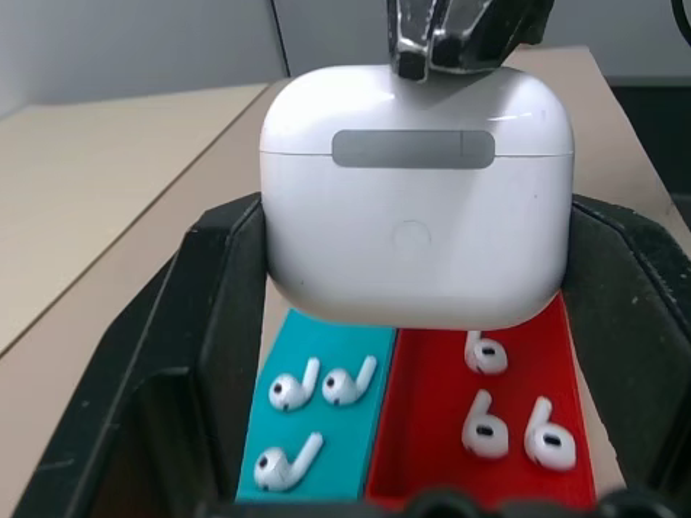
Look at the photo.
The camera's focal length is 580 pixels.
How wide should I open the fingers to get around the white case in inches? Format: JSON
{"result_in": 2.0}
Which one is closer up, the blue tray or the white case? Format: JSON
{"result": "white case"}
